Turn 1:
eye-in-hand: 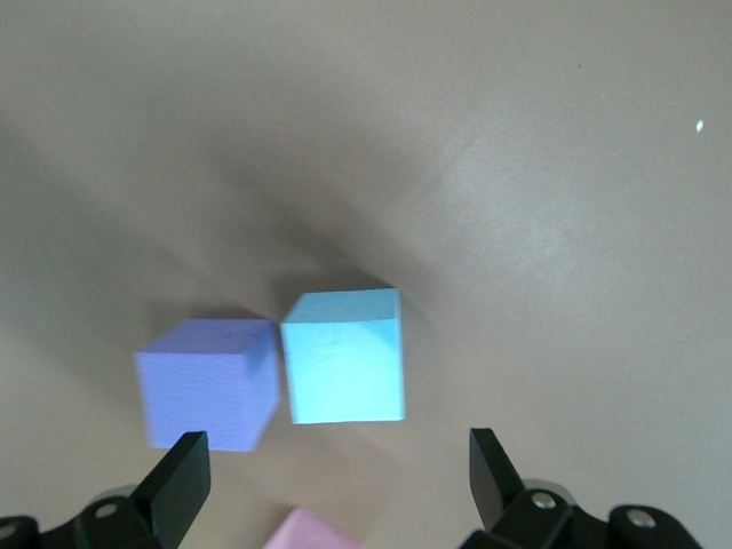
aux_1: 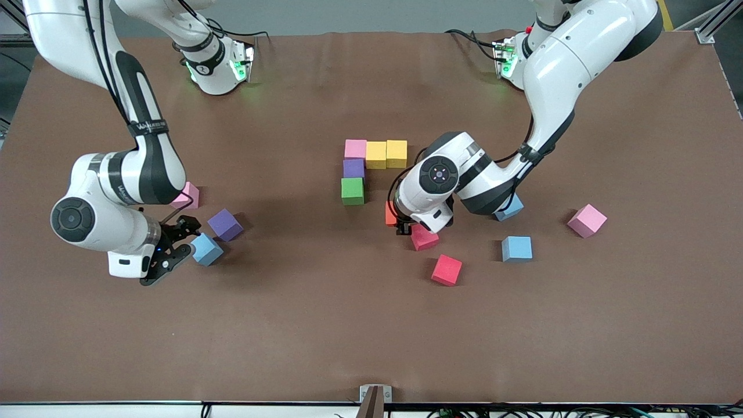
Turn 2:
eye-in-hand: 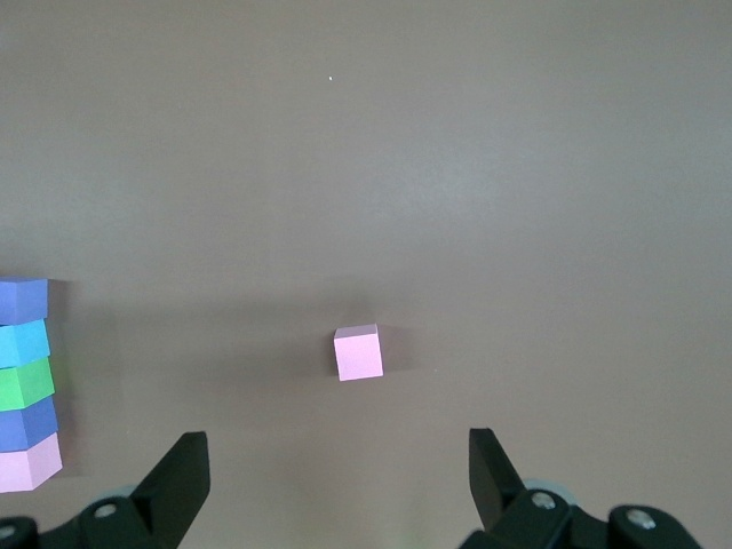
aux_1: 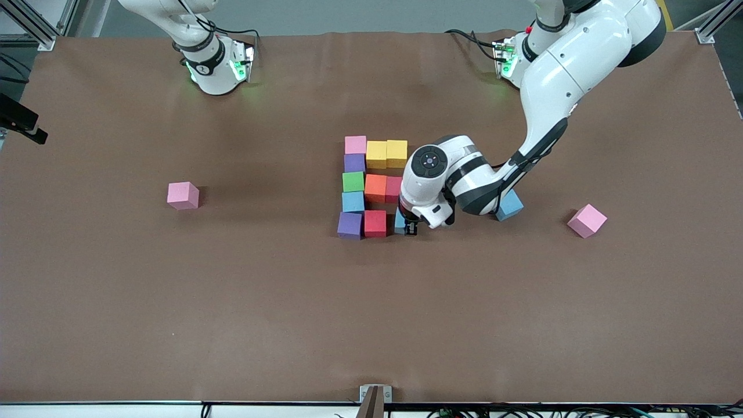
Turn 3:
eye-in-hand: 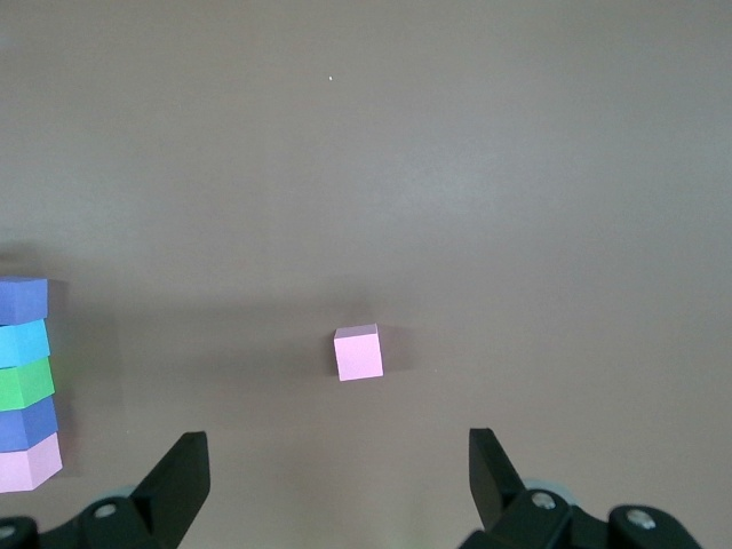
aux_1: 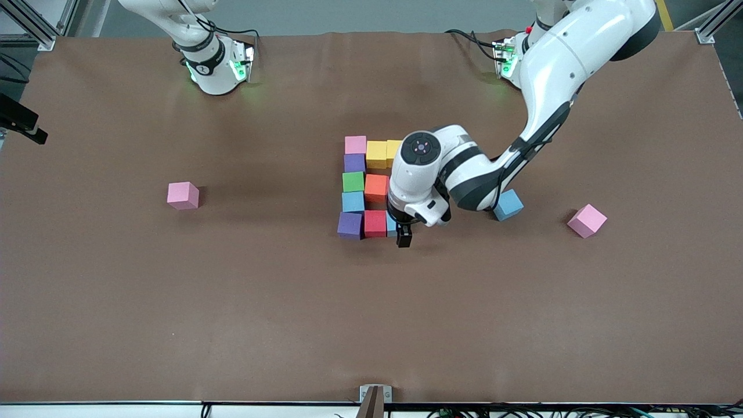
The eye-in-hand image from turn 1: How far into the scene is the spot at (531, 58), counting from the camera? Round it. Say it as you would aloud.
Twenty-four centimetres.

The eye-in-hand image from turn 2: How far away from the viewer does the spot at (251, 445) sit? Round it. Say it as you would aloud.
Sixty-eight centimetres.

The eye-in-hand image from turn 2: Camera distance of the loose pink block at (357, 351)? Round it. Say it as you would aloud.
Sixty centimetres.

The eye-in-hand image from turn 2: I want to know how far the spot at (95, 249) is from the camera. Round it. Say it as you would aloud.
Sixty-five centimetres.

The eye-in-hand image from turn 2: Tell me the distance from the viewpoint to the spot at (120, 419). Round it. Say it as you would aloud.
Sixty-eight centimetres.

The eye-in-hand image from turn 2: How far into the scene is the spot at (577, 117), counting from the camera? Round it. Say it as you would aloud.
Sixty-two centimetres.

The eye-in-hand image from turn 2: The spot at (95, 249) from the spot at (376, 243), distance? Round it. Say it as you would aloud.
Forty-two centimetres.

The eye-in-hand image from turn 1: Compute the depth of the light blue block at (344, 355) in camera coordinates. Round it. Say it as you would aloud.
Twenty-three centimetres.

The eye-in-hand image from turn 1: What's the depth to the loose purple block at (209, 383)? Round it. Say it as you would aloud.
Twenty-four centimetres.

